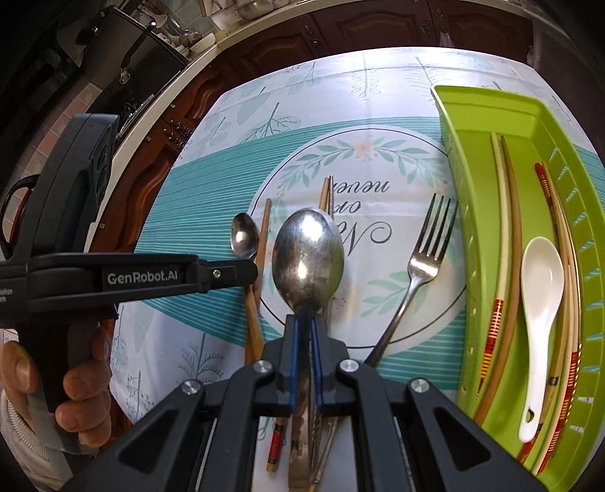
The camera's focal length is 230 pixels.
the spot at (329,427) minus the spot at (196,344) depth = -7 cm.
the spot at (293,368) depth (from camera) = 8 cm.
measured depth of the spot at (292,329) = 10 cm.
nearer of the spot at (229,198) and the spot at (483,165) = The spot at (483,165).
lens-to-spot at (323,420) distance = 12 cm.
